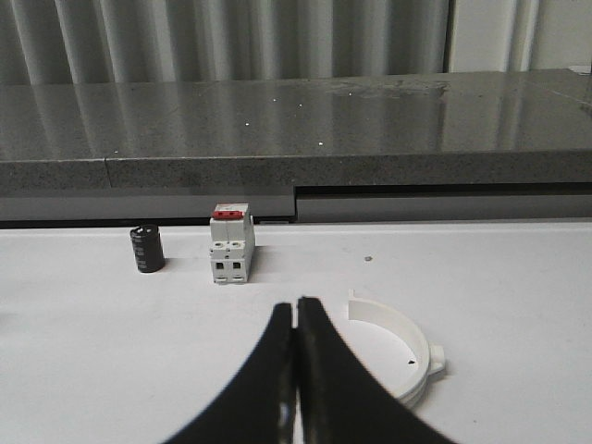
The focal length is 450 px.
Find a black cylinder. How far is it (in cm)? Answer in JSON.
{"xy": [144, 236], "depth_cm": 48.6}
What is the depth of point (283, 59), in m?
1.085
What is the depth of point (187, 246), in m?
0.554
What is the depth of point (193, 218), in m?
0.602
